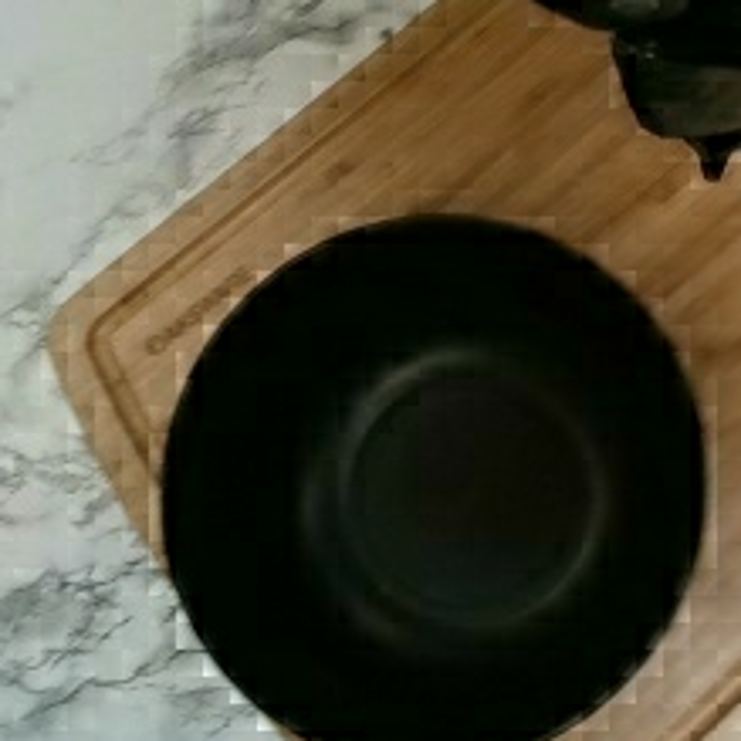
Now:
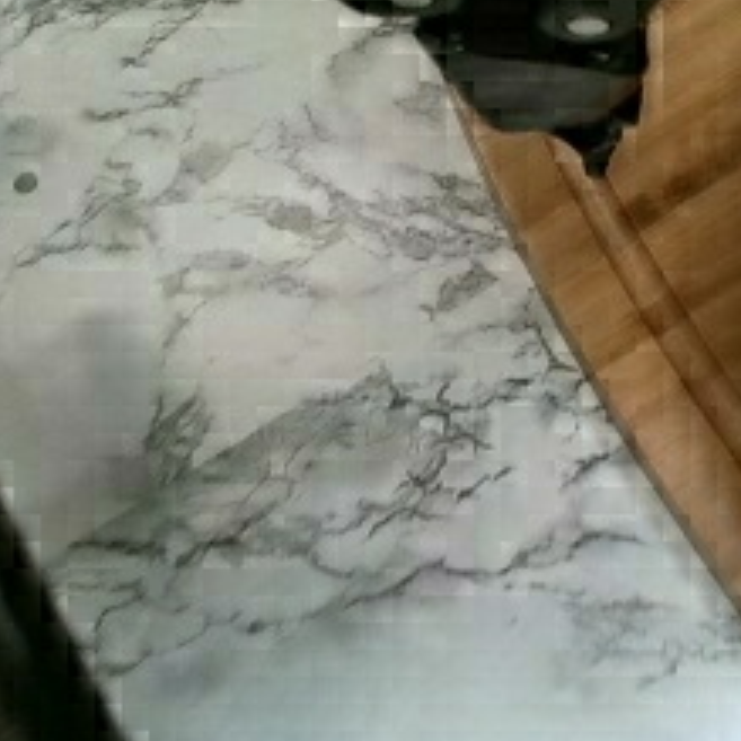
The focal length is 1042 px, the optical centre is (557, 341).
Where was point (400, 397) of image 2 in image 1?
[64, 581]
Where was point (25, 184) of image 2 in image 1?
out of view
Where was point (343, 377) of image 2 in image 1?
[30, 572]
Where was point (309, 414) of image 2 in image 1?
[13, 598]
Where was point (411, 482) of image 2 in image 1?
[73, 632]
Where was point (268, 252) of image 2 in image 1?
out of view
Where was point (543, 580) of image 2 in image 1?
[150, 680]
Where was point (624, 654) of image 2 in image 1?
[197, 717]
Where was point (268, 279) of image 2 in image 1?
out of view
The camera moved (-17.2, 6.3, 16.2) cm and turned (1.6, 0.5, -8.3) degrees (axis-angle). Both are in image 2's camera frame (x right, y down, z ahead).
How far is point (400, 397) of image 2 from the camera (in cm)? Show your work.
Match in image 1: (64, 581)
Lens distortion: small
Without the rotation = (64, 581) rotated by (-1.6, -0.5, 8.3) degrees = (18, 538)
Disparity in x = 18 - 400 = -382 px
Pixels from centre = 18 - 557 = -539 px
Depth = (focal length * move right - pixels from centre * move ahead) / disparity = (1042 * (-17.2) - (-539) * 16.2) / (-382) = (-17922.4 - (-8731.8)) / (-382) = -9190.6 / (-382) = 24.1 cm
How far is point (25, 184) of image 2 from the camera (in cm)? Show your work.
Match in image 1: out of view, so can't triangulate
Estimated depth ≈ 26.7 cm
